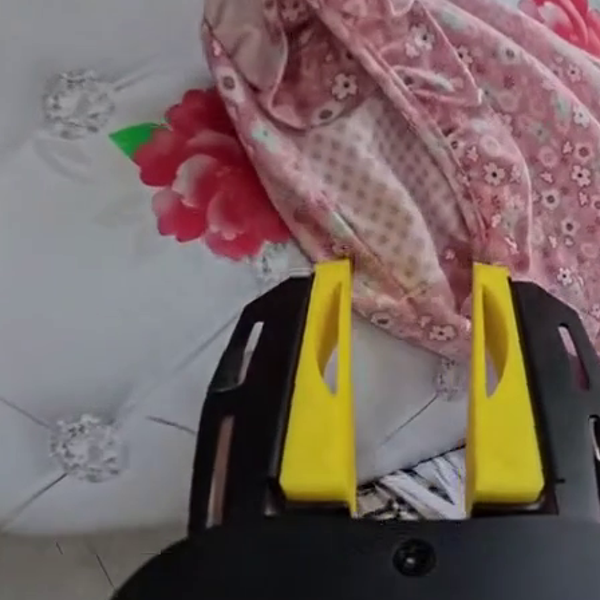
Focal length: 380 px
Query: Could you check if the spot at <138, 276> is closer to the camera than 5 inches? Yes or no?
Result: no
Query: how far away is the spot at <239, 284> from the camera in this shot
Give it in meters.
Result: 0.185 meters
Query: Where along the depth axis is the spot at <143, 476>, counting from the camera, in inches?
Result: 7.1 inches
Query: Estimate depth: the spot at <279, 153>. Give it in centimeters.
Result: 17.0 centimeters
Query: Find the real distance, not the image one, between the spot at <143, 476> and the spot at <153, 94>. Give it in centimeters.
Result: 18.4 centimeters
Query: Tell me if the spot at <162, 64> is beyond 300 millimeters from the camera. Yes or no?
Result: no
